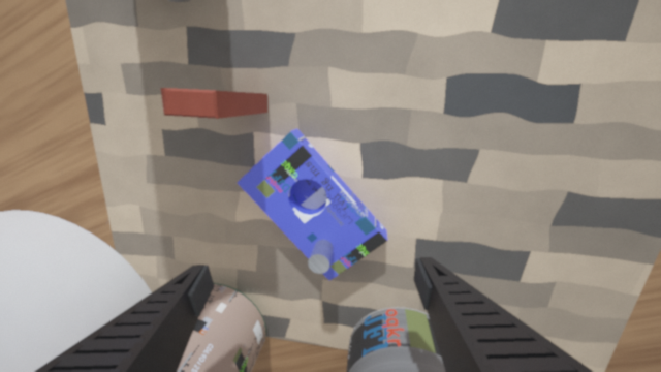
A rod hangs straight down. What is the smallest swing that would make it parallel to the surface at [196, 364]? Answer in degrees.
0°
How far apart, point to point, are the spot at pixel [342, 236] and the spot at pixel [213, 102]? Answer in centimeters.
9cm
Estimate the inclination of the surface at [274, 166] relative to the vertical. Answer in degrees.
90°
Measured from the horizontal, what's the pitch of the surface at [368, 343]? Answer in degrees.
90°
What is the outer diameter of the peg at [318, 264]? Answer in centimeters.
1cm
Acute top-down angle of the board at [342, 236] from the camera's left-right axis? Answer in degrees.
48°
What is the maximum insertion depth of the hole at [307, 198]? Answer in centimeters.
1cm
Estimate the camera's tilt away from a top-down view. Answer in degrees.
19°
